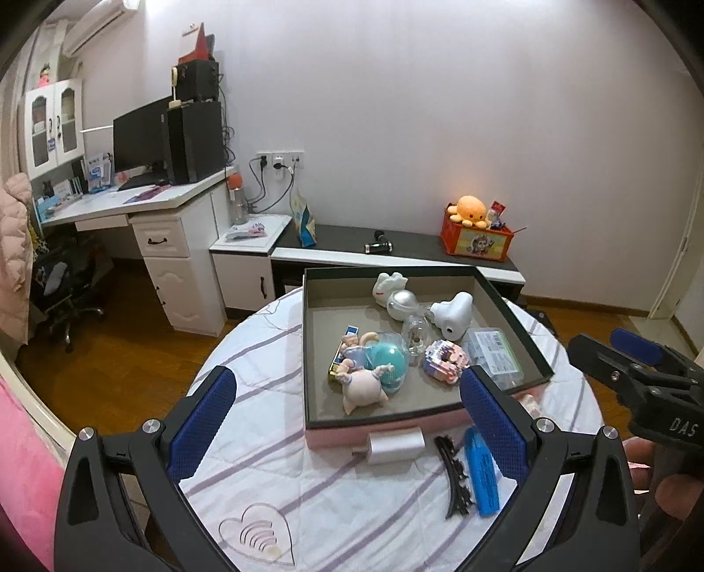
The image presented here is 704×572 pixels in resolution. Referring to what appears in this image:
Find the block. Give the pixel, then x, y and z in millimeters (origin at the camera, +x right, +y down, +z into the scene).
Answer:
(396,447), at (44, 137, 205)

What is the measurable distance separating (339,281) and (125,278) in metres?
2.104

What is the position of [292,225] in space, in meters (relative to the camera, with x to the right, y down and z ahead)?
(-0.277, -0.336, 1.368)

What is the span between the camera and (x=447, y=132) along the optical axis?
3.488 feet

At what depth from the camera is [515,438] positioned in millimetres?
61

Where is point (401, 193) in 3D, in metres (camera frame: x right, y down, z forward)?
(0.276, -0.477, 1.274)

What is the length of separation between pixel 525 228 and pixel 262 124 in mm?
1518

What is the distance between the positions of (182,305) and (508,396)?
4.410ft

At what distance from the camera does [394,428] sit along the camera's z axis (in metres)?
0.219

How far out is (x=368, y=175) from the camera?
1235mm

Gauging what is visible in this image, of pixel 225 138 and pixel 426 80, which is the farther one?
pixel 225 138

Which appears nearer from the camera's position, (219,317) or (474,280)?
(474,280)

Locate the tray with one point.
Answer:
(308, 352)

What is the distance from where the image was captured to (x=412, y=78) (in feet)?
3.034

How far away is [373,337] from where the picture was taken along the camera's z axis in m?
0.286

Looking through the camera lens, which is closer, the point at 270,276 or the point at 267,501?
the point at 267,501

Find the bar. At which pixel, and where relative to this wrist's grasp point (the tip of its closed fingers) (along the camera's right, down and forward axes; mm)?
[482, 471], offset (134, 143, 65)

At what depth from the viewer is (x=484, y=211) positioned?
1.077m

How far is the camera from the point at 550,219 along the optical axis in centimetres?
121.8

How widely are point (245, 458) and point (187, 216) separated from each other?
3.224 ft
